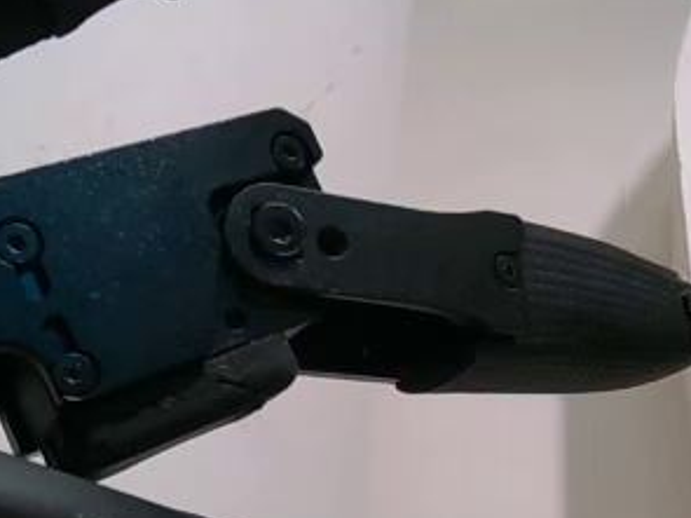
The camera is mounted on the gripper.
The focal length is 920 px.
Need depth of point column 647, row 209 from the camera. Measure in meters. 1.179 m
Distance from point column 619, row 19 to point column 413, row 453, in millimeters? 681 mm
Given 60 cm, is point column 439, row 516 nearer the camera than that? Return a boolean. False
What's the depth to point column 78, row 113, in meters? 0.364 m
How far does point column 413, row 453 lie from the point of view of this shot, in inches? 44.7 in
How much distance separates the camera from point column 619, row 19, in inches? 52.7 in
